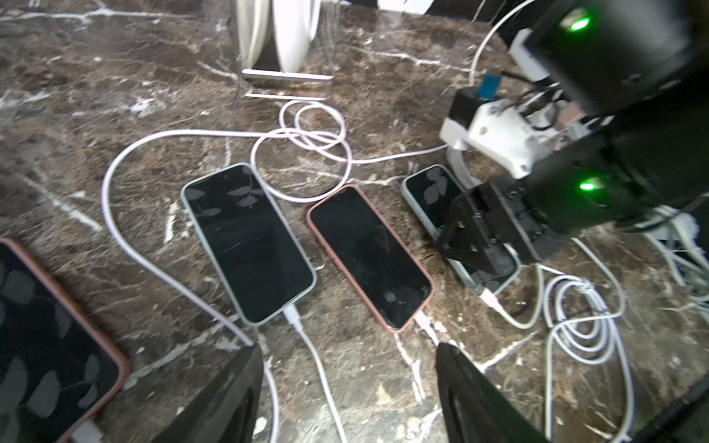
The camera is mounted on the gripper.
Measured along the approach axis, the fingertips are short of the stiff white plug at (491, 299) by 136 millimetres.
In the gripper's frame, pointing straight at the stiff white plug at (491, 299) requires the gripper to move down.
